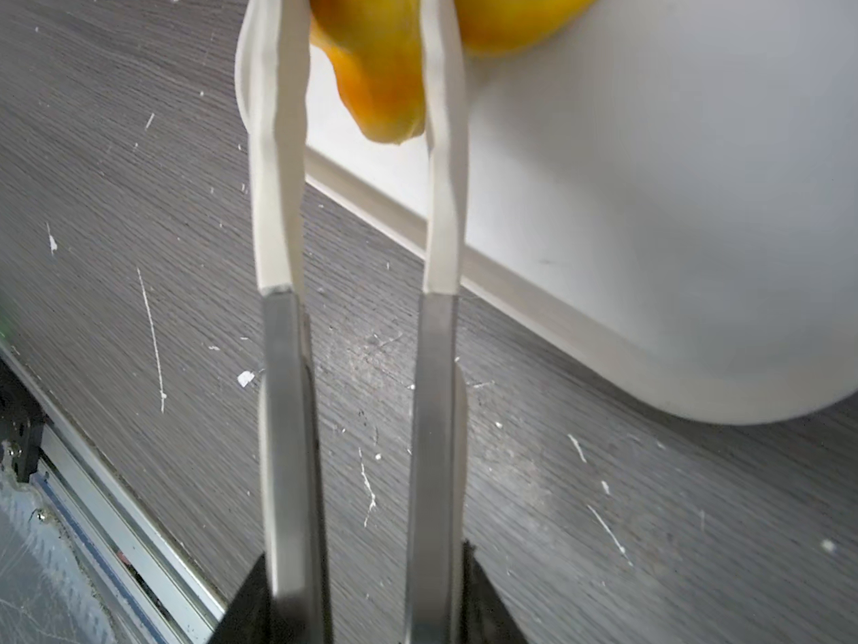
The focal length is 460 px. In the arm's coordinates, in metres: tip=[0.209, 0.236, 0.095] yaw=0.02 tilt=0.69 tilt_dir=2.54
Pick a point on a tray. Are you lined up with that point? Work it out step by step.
Tray: pixel (734, 182)
Spot straight below the gripper: (492, 446)
Gap right in the image ≈ 0.064 m
Gap up in the image ≈ 0.080 m
Image right, in the arm's axes = (cos(yaw), sin(yaw)) = (cos(0.02), sin(0.02)) = (1.000, 0.020)
Image up, in the arm's axes = (-sin(yaw), cos(yaw)) = (-0.020, 1.000)
Move = gap right × image right + gap up × image up = 0.064 × (1.000, 0.020) + 0.080 × (-0.020, 1.000) = (0.062, 0.081) m
Goal = tip + move = (0.209, 0.236) + (0.062, 0.081) = (0.271, 0.317) m
Distance to move = √(0.062² + 0.081²) = 0.102 m
Lined up (within 0.02 m)? 0.102 ≥ 0.02, so no
